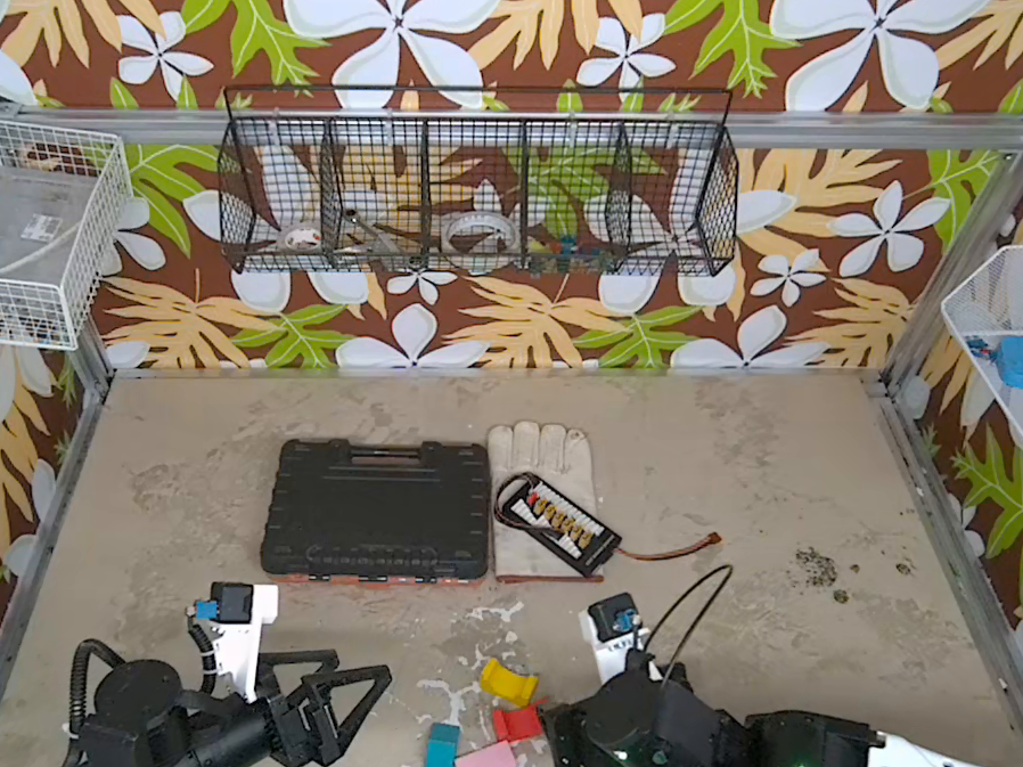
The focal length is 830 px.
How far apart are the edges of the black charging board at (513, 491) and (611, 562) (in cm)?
14.7
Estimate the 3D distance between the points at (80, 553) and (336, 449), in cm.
34.4
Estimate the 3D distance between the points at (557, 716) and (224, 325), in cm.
78.2
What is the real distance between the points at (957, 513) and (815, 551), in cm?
25.2
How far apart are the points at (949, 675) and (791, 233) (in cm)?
56.6
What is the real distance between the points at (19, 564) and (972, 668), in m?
1.15
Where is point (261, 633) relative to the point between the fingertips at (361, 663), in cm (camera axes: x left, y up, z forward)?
7.1, 4.0, -6.5
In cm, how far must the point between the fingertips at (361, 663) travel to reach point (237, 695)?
11.0
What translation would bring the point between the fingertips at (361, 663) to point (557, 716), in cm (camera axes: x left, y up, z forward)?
-16.1, -2.7, -5.9
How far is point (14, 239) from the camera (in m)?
0.86
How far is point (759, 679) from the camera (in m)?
0.94
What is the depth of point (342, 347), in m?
1.24
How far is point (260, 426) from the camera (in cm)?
117.2
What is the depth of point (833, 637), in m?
0.97
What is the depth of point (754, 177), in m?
1.02
